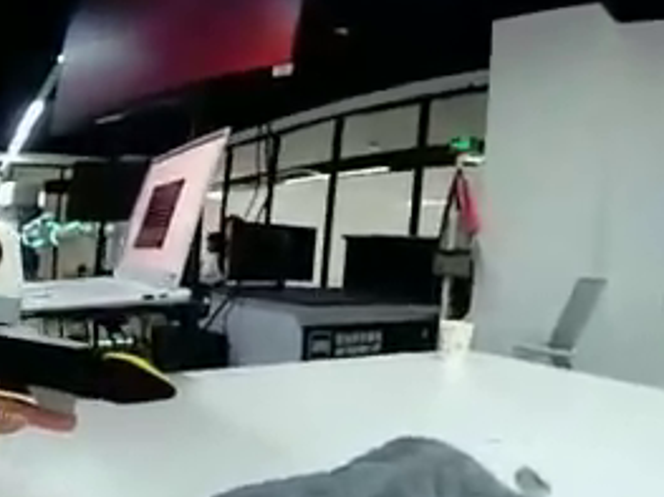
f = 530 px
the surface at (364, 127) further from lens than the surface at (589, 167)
Yes.
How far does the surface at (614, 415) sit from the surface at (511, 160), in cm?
237 cm.
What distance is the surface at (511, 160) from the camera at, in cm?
286 cm.
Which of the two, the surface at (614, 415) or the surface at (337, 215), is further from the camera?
The surface at (337, 215).
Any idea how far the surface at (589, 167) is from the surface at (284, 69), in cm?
233 cm.
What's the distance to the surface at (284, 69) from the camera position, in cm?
66 cm.
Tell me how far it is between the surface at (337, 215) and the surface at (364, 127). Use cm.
84 cm.
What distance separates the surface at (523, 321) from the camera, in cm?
271 cm.
